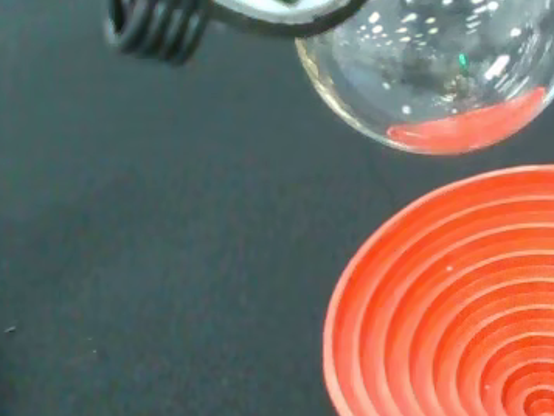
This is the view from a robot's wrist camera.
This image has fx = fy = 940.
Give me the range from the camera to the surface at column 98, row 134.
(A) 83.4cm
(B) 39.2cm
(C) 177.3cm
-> (B) 39.2cm
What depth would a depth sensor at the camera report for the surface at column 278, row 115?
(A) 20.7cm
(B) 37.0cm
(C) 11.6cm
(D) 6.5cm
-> (B) 37.0cm
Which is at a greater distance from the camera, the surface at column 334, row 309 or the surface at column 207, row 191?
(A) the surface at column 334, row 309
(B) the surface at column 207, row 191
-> (B) the surface at column 207, row 191
